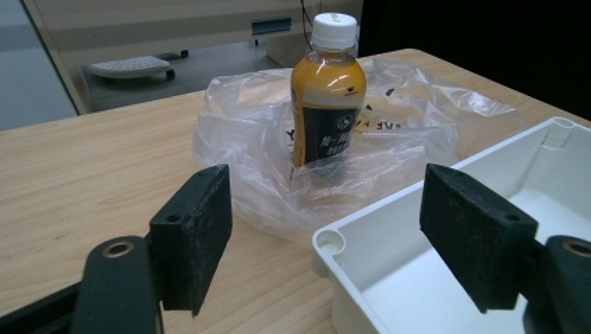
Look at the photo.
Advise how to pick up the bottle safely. Grip it gently around its middle and keep it upright.
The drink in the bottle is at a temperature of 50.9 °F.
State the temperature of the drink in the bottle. 50.9 °F
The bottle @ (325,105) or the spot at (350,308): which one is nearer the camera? The spot at (350,308).
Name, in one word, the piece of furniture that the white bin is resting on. Table
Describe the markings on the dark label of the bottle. White characters and a round logo
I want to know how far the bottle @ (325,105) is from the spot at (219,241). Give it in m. 0.152 m.
